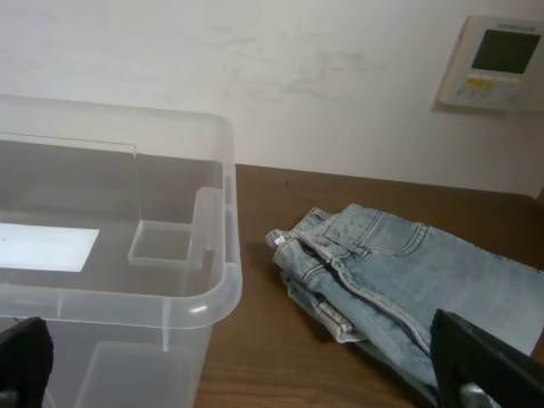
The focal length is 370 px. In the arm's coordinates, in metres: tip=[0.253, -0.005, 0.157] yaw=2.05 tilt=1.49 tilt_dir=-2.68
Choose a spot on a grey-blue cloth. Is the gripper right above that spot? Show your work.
Grey-blue cloth: pixel (389, 270)
Spot straight below the gripper: below the image
Offset right in the image ≈ 0.173 m
Offset up in the image ≈ 0.214 m
Image right, in the arm's axes = (cos(yaw), sin(yaw)) = (cos(2.05), sin(2.05)) = (-0.461, 0.887)
Image up, in the arm's axes = (-sin(yaw), cos(yaw)) = (-0.887, -0.461)
Move = offset right × image right + offset up × image up = 0.173 × (-0.461, 0.887) + 0.214 × (-0.887, -0.461) = (-0.270, 0.055) m
Target = tip + move = (0.253, -0.005) + (-0.270, 0.055) = (-0.017, 0.050) m
Length of the move = √((-0.270)² + 0.055²) = 0.276 m
Lined up (within 0.02 m)? 0.276 ≥ 0.02, so no
